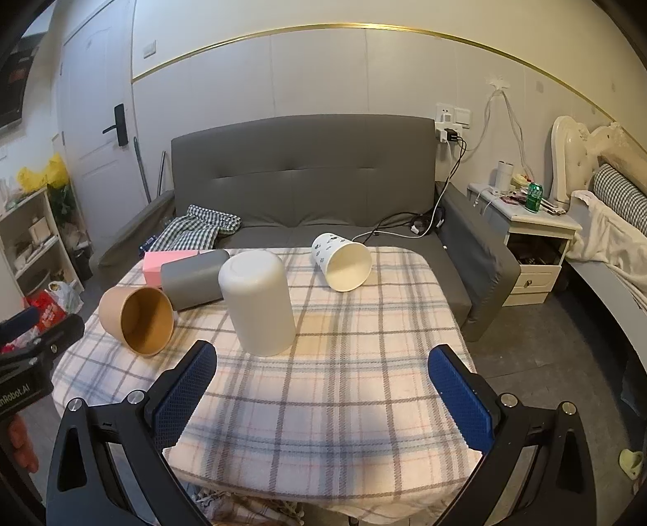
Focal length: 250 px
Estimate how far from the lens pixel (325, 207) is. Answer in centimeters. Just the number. 98.9
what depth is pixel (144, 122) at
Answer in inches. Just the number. 36.5
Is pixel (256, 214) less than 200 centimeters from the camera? yes
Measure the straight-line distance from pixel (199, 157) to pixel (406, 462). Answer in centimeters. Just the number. 117.7
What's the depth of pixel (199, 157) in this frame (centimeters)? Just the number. 94.6
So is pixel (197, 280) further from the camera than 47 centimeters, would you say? no
